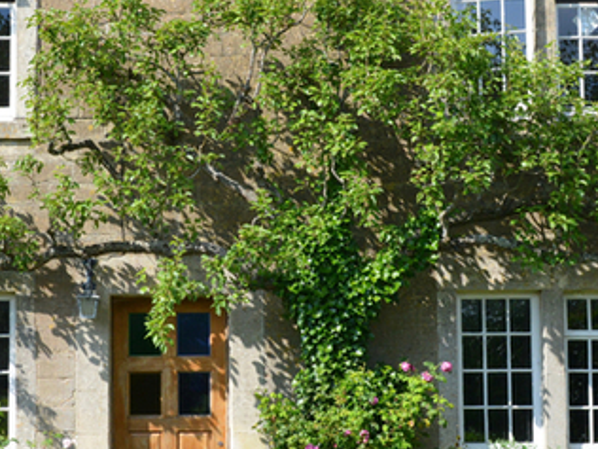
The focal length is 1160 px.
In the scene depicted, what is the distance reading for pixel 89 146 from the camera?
10036 millimetres

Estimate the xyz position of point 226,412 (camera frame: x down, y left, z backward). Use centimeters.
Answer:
(167, 66, -1034)

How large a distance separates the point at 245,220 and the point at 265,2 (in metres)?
1.91

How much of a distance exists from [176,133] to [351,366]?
2474 mm

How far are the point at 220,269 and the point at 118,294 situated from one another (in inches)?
46.2

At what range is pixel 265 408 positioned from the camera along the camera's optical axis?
9.61 meters

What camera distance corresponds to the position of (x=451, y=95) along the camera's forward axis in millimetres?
9740

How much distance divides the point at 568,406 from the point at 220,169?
3.73 m

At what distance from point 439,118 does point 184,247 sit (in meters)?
2.37

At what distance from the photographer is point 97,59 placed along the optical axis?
9.73 metres

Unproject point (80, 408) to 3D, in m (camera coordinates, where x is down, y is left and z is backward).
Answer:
(1.61, 1.91, -9.99)

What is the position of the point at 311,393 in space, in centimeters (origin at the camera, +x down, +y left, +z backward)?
(139, -9, -967)

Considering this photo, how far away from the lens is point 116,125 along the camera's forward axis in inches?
387

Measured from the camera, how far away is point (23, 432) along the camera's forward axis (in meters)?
9.89

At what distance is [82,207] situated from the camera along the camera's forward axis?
9.62 m

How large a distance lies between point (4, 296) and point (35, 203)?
87cm

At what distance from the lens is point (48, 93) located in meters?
9.88

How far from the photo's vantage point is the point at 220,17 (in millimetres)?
10001
